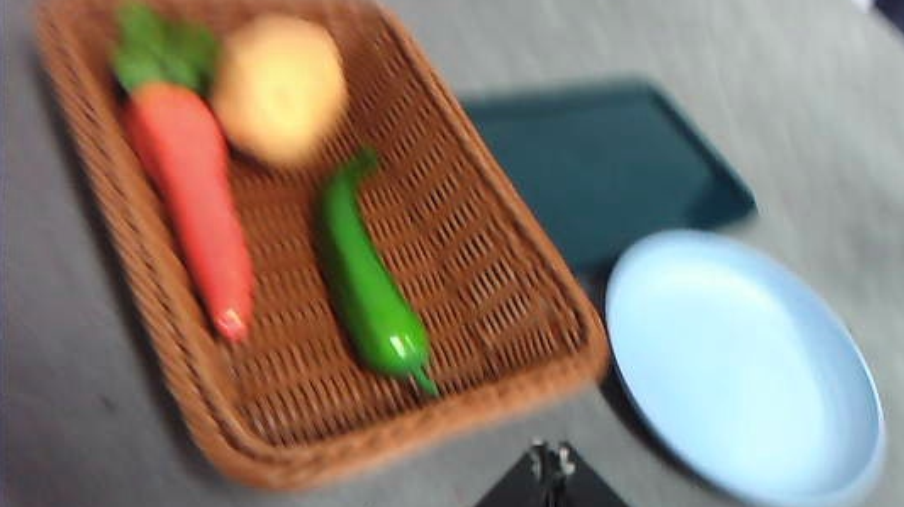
### From the camera's view, does the long green pepper at (367, 280) add to the count of things on the gripper's left side?
yes

### Which side of centre, left or right, is the only one the round yellow-orange fruit at (280, 85) is absent from?
right

### If y coordinates were measured upward from the bottom edge of the photo, which of the long green pepper at (367, 280) or the round yellow-orange fruit at (280, 85) would have the larger y?
the round yellow-orange fruit

